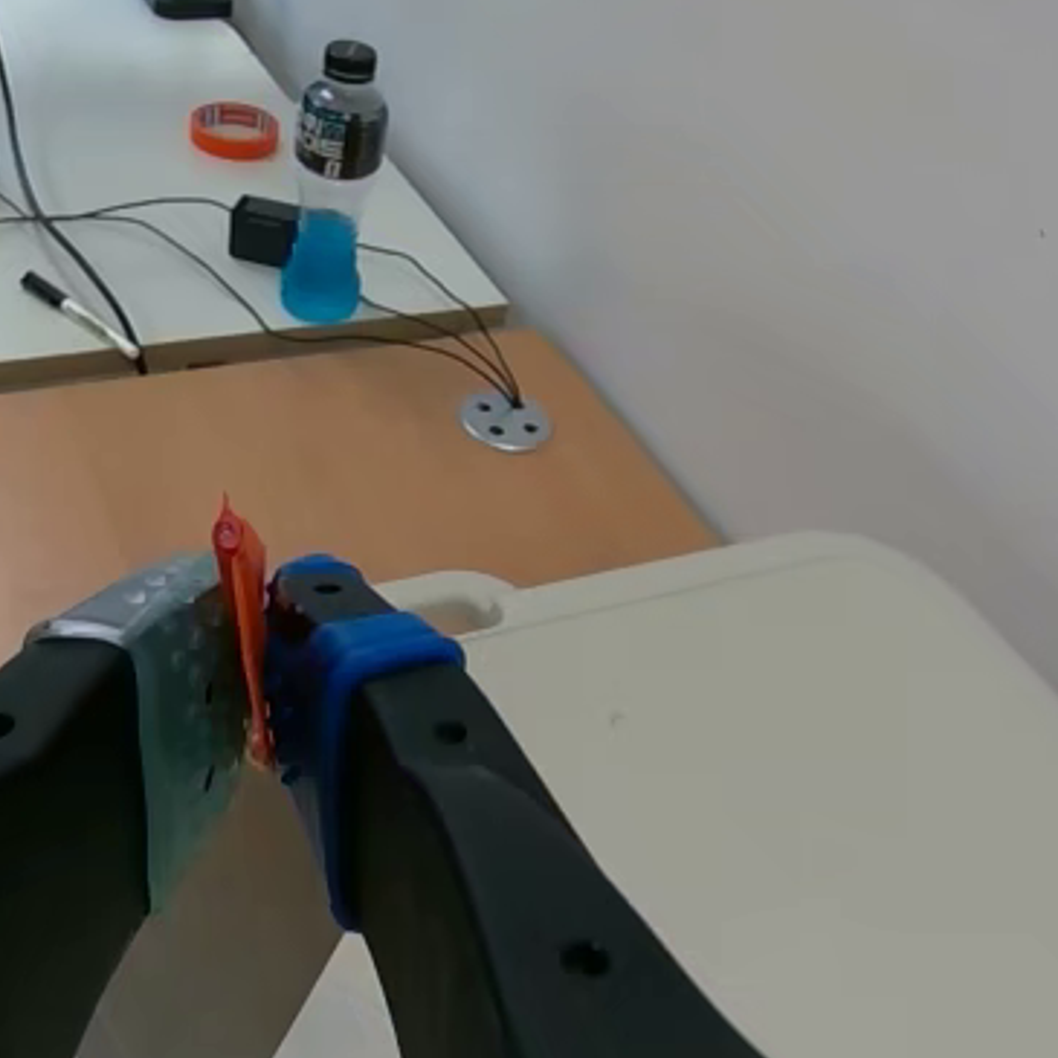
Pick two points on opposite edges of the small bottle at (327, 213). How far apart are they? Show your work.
Physical size ≈ 22.0 cm
Edges: (310, 319), (356, 41)
Apparent size = √((356 - 310)² + (319 - 41)²) = 282 px
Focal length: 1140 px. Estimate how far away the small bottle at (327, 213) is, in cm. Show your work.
Depth = focal length × physical size / apparent size = 1140 × 22.0 / 282 = 88.9 cm
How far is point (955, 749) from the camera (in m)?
0.450
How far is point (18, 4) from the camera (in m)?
1.312
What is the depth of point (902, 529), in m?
0.702
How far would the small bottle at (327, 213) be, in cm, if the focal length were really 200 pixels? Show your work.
Depth = focal length × physical size / apparent size = 200 × 22.0 / 282 = 15.6 cm
